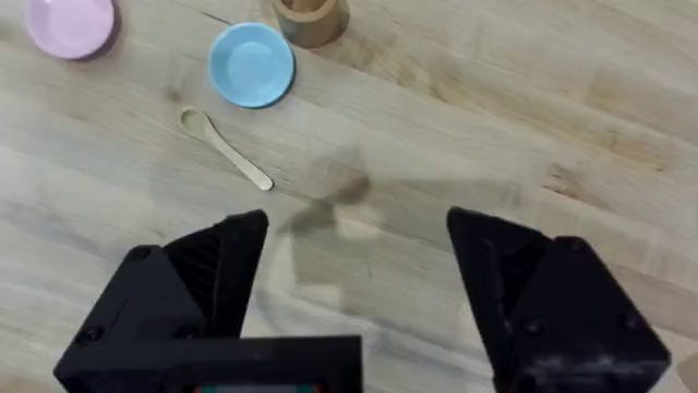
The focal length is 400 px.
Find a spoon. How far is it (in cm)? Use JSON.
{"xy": [227, 147], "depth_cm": 38.0}
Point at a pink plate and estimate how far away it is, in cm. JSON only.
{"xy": [71, 25], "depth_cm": 37.1}
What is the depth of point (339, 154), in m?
0.387
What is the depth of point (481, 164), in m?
0.392
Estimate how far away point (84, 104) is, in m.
0.378
